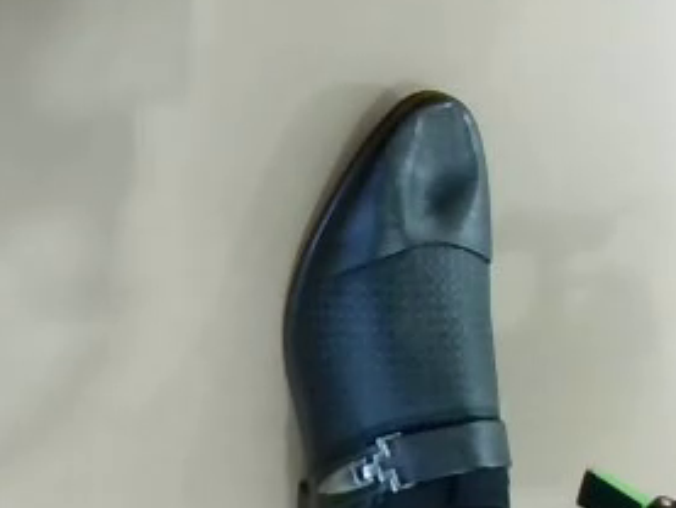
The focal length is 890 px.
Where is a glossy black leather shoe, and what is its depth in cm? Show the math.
Location: (391, 367)
Endpoints: (289, 383), (493, 368)
Size in pixels = √((493 − 289)² + (383 − 368)²) = 205 px
True size ≈ 9.6 cm
Distance = focal length × true size / size in pixels = 890 × 9.6 / 205 = 41.7 cm
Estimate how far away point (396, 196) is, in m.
0.372
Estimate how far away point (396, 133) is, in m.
0.370
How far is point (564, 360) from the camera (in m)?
0.489
